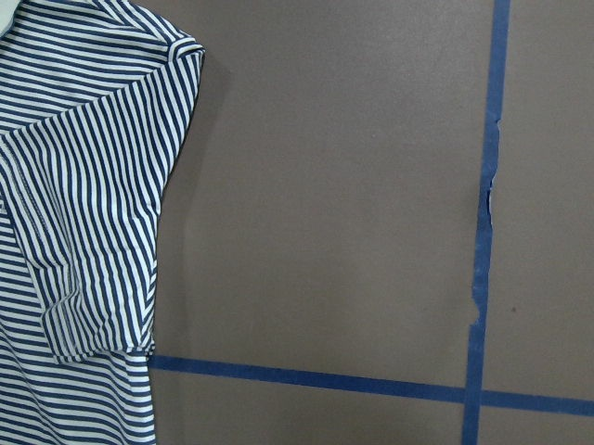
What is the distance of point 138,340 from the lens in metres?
0.27

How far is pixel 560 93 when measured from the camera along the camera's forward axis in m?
0.27

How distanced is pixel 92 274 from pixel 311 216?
5.79 inches

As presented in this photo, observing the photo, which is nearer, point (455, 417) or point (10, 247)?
point (455, 417)

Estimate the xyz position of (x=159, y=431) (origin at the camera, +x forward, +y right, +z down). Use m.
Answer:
(0.290, -0.094, 0.143)

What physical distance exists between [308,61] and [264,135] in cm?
5.8

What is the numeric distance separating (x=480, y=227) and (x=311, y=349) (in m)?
0.14

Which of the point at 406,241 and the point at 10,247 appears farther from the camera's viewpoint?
the point at 10,247

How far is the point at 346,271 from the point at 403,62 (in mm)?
142

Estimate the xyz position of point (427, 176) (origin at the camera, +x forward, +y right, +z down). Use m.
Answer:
(0.278, 0.084, -0.029)

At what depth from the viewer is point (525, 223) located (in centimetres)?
27.1

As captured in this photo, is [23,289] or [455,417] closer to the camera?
[455,417]

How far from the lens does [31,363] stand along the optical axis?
29.0 cm

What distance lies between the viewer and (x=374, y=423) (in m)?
0.28

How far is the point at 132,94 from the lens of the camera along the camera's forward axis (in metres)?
0.29

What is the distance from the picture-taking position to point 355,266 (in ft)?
0.92

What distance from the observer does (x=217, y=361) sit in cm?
28.8

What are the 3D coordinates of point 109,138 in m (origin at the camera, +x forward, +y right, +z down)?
(0.296, -0.130, -0.057)

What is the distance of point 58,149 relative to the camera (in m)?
0.30

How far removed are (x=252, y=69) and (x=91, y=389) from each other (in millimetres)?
241

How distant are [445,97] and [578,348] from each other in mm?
179
